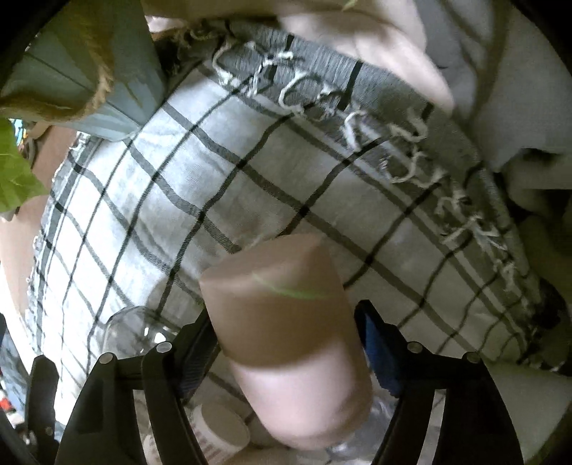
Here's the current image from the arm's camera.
(1) depth of the checked cloth at (x=215, y=172)
A) 3.6 cm
B) 15.8 cm
C) 1.7 cm
D) 7.5 cm
Solution: B
(2) Guess how far pixel (x=361, y=397) is from the lens.
A) 37.0 cm
B) 79.4 cm
C) 17.3 cm
D) 8.0 cm
Solution: D
(3) Pick the farther one: pixel (x=324, y=342) or pixel (x=261, y=238).
A) pixel (x=261, y=238)
B) pixel (x=324, y=342)
Solution: A
(4) What is the true 3D distance from pixel (x=361, y=397) to the cup at (x=286, y=321)?
A) 5.6 cm
B) 12.1 cm
C) 26.5 cm
D) 57.7 cm
Solution: A
(5) What distance separates the cup at (x=286, y=321) from the camera?
A) 7.7 cm
B) 4.1 cm
C) 2.2 cm
D) 14.3 cm
Solution: A
(6) Determine the distance from the checked cloth at (x=215, y=172) to pixel (x=336, y=426).
A) 18.1 cm
B) 10.9 cm
Solution: A
